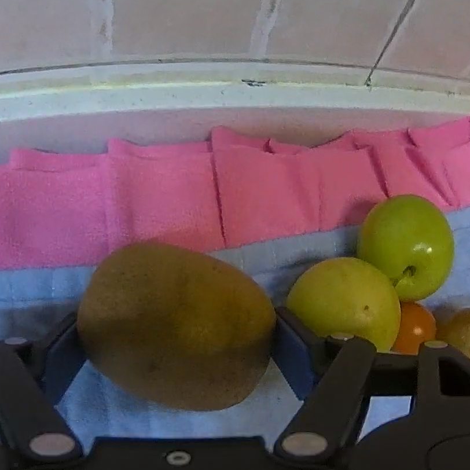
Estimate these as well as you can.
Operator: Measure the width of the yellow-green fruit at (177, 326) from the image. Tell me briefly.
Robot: My estimate is 5.9 centimeters.
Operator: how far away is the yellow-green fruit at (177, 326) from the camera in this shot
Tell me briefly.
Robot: 11.7 centimeters or so.
